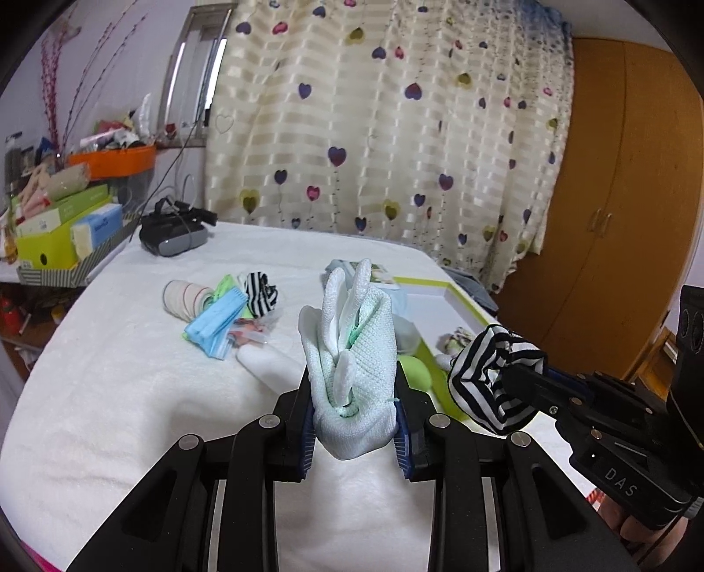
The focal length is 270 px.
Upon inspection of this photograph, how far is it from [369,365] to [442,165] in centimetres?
99.4

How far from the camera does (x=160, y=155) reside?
2.024 ft

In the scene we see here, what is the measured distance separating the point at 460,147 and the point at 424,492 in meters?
1.017

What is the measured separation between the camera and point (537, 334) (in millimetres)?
964

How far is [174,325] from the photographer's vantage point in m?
0.296

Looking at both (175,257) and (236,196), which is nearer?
(175,257)

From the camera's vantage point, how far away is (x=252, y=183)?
682 mm

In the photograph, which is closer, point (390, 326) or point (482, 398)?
point (390, 326)

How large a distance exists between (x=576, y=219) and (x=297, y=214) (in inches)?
41.93

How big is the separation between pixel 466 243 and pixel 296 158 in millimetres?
730

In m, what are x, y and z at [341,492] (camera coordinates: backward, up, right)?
(-0.184, -0.161, -0.008)

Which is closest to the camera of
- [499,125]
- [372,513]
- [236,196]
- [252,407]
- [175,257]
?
[372,513]

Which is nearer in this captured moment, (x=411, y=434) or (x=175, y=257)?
(x=411, y=434)

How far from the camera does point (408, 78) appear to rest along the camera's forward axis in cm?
62.7

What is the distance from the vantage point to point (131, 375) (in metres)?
0.213

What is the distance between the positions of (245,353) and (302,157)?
64.6 centimetres

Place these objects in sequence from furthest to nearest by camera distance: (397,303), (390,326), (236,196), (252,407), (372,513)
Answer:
(236,196) > (397,303) > (252,407) > (372,513) > (390,326)

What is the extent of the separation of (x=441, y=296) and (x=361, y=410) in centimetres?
47.5

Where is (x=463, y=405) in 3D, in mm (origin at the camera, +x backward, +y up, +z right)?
(-145, -65, 68)

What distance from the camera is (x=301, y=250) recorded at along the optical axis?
564 mm

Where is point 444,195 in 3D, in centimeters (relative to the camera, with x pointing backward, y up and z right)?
(-94.9, 39.8, 35.9)

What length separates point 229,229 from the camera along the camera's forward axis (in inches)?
22.71

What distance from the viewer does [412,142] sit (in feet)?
2.470
